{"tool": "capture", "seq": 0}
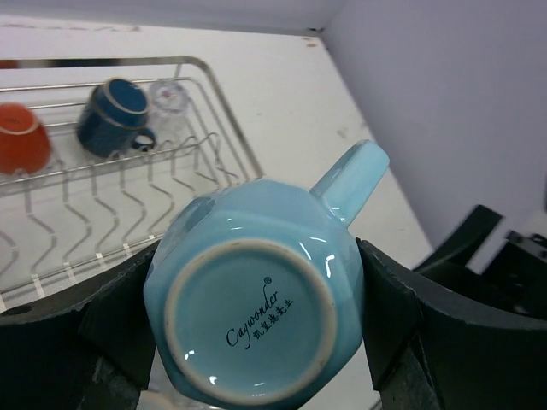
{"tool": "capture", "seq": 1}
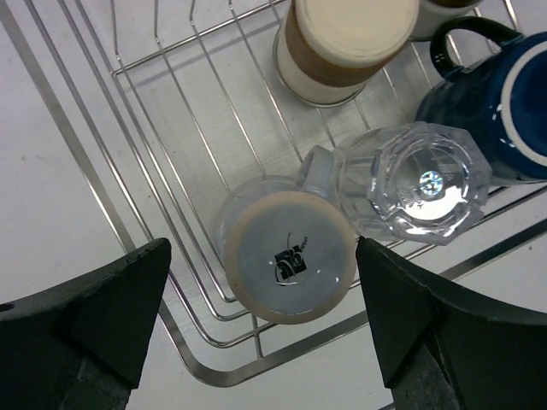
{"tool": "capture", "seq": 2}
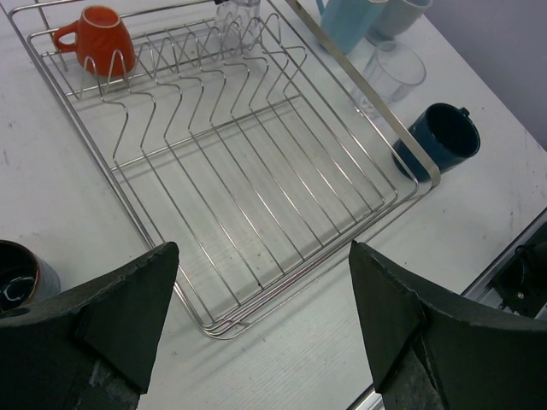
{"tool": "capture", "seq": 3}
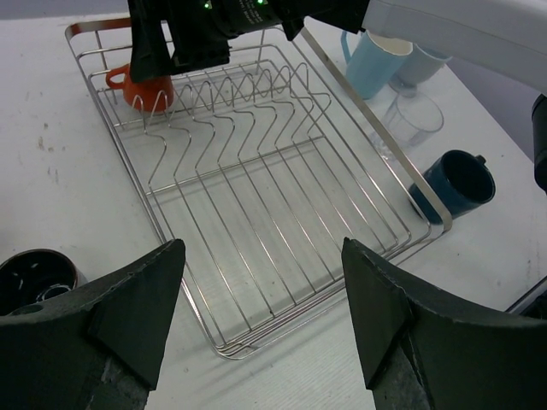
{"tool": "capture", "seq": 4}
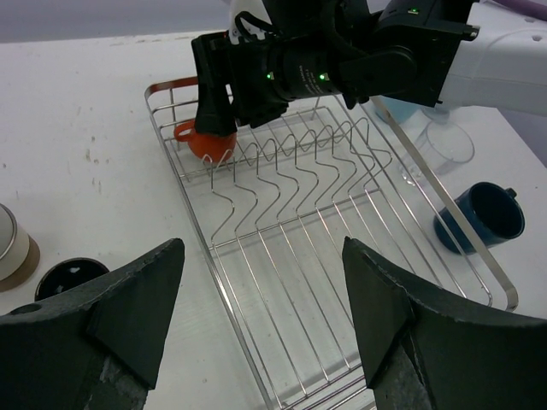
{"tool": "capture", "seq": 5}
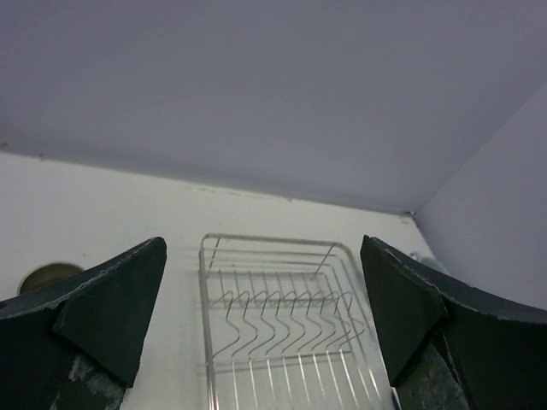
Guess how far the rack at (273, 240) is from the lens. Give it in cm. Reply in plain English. 72.5 centimeters, roughly.
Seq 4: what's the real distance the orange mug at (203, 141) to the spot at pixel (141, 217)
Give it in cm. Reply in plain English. Straight line: 12.6 centimeters.
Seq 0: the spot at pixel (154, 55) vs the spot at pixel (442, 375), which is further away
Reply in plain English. It would be the spot at pixel (154, 55).
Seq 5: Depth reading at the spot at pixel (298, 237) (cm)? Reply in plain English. Looks like 80.7 centimeters.
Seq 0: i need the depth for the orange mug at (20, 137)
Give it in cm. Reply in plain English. Maybe 31.5 centimeters.
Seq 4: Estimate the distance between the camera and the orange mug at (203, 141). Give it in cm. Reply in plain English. The orange mug at (203, 141) sits about 43.0 centimeters away.
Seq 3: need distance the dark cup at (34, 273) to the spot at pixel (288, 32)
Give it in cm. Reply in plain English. They're about 31.6 centimeters apart.
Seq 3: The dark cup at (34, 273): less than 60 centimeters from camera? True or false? true
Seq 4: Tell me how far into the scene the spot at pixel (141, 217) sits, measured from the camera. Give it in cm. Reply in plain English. Around 42.4 centimeters.
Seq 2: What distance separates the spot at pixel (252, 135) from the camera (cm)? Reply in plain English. It's roughly 45.1 centimeters from the lens.
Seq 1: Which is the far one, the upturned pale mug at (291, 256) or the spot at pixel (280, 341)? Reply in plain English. It would be the spot at pixel (280, 341).
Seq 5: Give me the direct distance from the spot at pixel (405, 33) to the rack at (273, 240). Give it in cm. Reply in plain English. Close to 49.3 centimeters.
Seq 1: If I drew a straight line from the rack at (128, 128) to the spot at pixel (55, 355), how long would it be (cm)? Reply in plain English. Approximately 22.9 centimeters.
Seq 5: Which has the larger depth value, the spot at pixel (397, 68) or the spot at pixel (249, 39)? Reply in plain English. The spot at pixel (397, 68) lies farther out.
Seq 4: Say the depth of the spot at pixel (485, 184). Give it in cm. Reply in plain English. It's 48.6 centimeters away.
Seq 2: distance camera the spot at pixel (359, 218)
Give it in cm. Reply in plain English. Roughly 44.9 centimeters.
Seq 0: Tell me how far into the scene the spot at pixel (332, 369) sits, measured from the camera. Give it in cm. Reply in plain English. Depth: 10.0 centimeters.
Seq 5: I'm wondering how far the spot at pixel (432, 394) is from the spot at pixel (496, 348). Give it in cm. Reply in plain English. It's about 3.2 centimeters.
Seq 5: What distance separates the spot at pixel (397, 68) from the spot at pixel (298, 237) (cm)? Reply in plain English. I get 43.1 centimeters.
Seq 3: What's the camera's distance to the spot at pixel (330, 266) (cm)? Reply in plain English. It's roughly 43.9 centimeters from the lens.
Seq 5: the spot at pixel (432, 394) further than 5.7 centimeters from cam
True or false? true
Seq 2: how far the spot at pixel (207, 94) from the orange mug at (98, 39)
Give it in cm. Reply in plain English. Approximately 14.1 centimeters.
